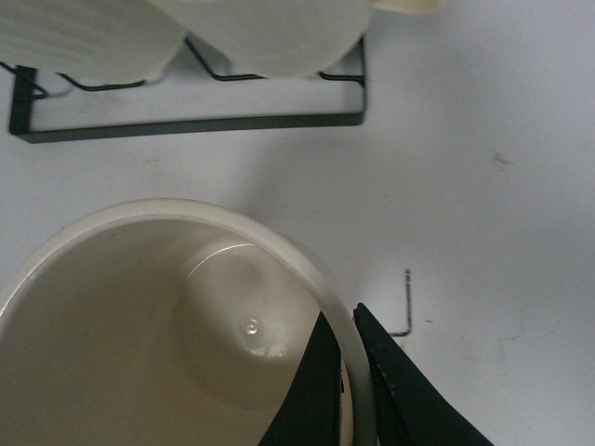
Operator: Nearer to camera: the surface at x=504, y=59, or the surface at x=309, y=264?
Robot: surface at x=309, y=264
Operator: Camera-to-surface at x=56, y=206 range? Report lengths in inches.
Robot: 9.3
Operator: Tell me the distance from the camera to the surface at x=325, y=95. Report lengths in inches.
Robot: 8.9
Operator: Determine whether the surface at x=535, y=135 or the surface at x=244, y=226 is closer to the camera.
Robot: surface at x=244, y=226
